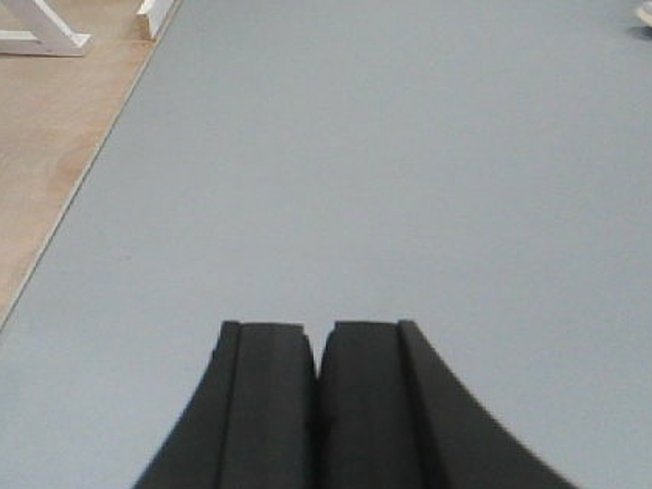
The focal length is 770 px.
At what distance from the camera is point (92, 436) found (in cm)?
115.3

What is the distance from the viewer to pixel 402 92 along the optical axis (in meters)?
1.876

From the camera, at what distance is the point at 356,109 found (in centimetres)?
181.7

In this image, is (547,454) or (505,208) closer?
(547,454)

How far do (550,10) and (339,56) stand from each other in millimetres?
675

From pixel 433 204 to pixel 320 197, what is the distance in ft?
0.752

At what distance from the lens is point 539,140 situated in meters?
1.716

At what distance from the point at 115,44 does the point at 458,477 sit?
2.125m

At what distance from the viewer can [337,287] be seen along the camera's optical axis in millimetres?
1376

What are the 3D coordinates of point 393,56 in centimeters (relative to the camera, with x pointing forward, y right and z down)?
(201.2, 17.9, -49.8)

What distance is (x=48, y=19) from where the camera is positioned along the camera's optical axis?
194.4 cm

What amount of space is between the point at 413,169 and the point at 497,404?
23.90 inches

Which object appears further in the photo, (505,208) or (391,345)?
(505,208)

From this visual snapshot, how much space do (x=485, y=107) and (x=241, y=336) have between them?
175.5cm

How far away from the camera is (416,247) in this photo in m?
1.454

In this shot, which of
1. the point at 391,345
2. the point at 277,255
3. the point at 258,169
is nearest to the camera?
the point at 391,345

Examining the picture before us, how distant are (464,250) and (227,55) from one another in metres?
0.940

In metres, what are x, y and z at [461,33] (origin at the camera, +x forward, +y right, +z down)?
(2.108, 0.378, -0.587)

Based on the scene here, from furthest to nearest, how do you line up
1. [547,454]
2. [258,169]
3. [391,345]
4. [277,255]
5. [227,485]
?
[258,169] → [277,255] → [547,454] → [391,345] → [227,485]

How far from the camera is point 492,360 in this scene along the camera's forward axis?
1.252 m

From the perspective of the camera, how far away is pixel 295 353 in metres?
0.136

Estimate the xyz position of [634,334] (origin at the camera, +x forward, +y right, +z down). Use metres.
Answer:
(1.288, 0.501, 0.145)

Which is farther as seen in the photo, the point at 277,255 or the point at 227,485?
the point at 277,255
